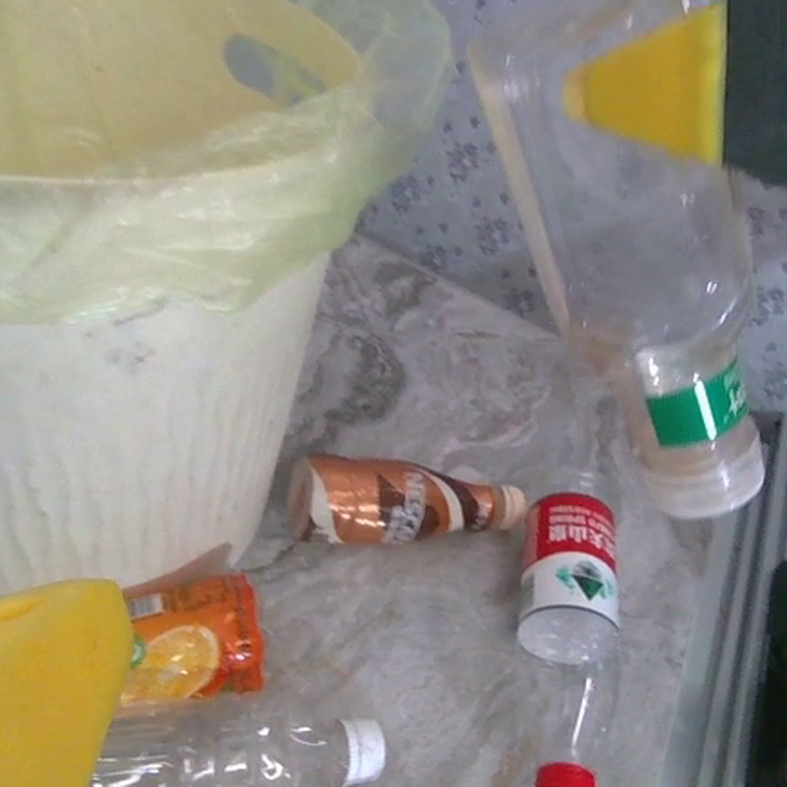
In a swap of the red-labelled bottle near [570, 570] and the white cap near [364, 751], is the red-labelled bottle near [570, 570]'s trip across the image toward the left or right?
Answer: Left
If the arm was aimed at the red-labelled bottle near [570, 570] but stopped at the white cap near [364, 751], on which side of its target did it miss, left or right?
Answer: Left
